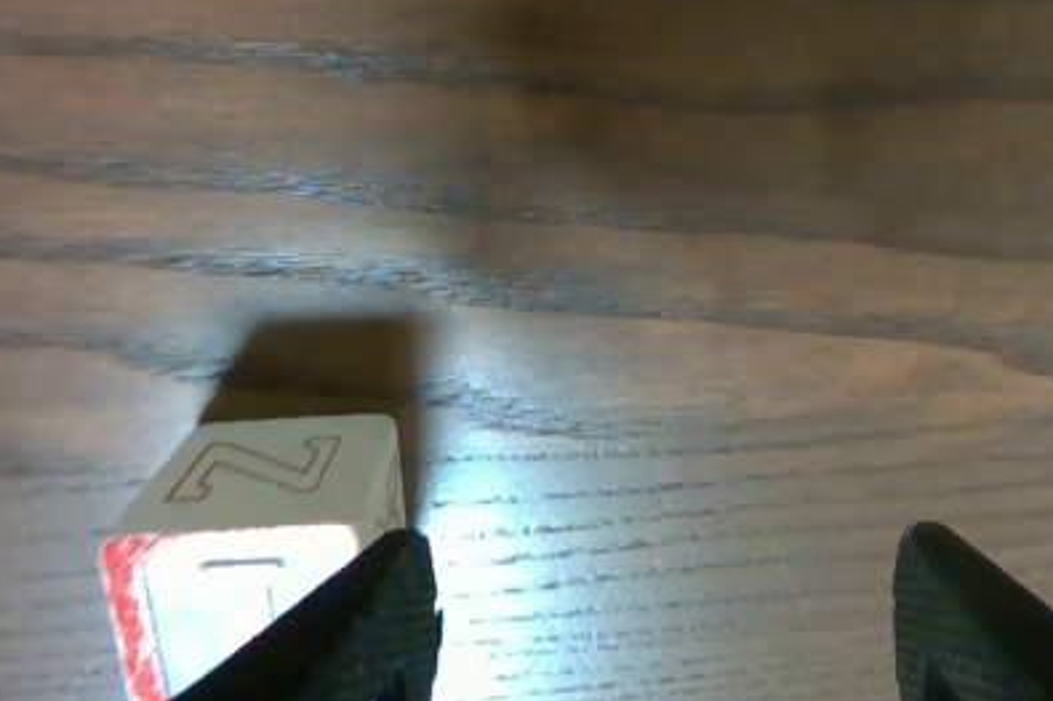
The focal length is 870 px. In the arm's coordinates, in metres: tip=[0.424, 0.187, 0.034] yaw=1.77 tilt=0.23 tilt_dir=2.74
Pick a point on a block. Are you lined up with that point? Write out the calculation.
Block: pixel (273, 497)
Where the gripper would land: (617, 431)
Error right in the image ≈ -0.046 m
Error up in the image ≈ 0.002 m
Image right, in the arm's axes = (cos(yaw), sin(yaw)) = (cos(1.77), sin(1.77)) = (-0.198, 0.980)
Image up, in the arm's axes = (-sin(yaw), cos(yaw)) = (-0.980, -0.198)
Move = error right * image right + error up * image up = -0.046 * (-0.198, 0.980) + 0.002 * (-0.980, -0.198) = (0.007, -0.045) m
Target = tip + move = (0.424, 0.187) + (0.007, -0.045) = (0.431, 0.142) m
Distance to move = sqrt(0.007^2 + (-0.045)^2) = 0.046 m
Lined up (within 0.02 m)? 0.046 >= 0.02, so no
